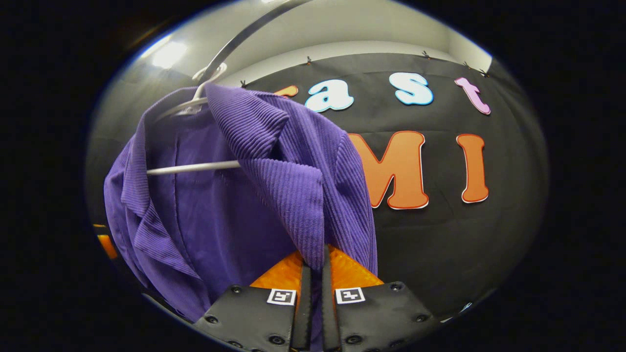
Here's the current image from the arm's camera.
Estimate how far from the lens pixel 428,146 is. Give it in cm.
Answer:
I'd estimate 45.9 cm.
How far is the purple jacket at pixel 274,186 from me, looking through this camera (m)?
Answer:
It's about 0.106 m away.
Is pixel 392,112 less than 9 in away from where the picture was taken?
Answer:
No.
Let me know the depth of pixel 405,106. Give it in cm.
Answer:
Maybe 49.9 cm.
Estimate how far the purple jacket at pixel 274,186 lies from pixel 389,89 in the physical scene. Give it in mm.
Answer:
That's roughly 725 mm.
